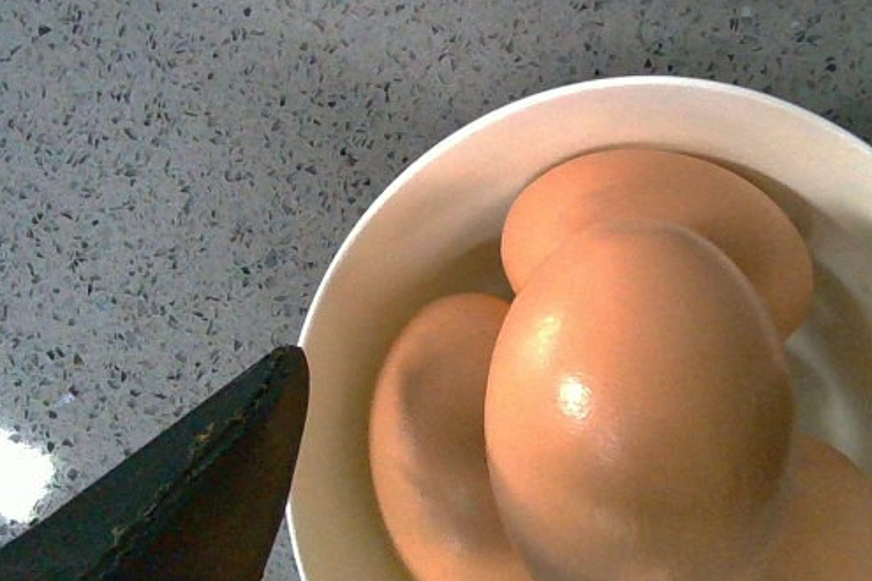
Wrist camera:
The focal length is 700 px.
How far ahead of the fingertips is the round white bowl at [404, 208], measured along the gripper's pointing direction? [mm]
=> approximately 31 millimetres
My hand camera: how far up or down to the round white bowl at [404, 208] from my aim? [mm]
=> up: 9 millimetres
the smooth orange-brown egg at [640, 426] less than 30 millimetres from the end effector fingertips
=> yes
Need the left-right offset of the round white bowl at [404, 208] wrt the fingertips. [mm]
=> left: 29 millimetres
